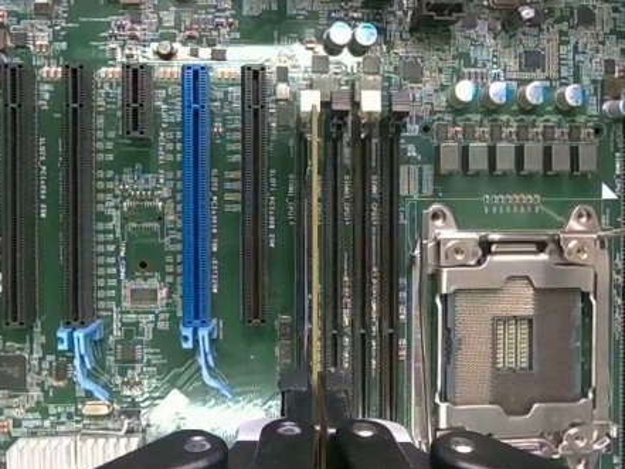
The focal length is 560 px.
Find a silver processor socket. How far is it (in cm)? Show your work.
Position in the image: (515, 339)
Edges: (414, 337), (608, 337)
Apparent span = 608 - 414 = 194 px
Physical span: about 7.4 cm
Depth = focal length * physical span / apparent span = 560 * 7.4 / 194 = 21.4 cm
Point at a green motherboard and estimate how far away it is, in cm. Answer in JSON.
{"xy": [158, 37], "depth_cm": 19.9}
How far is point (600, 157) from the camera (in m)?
0.209
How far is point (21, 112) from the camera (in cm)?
18.8
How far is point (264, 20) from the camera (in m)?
0.201
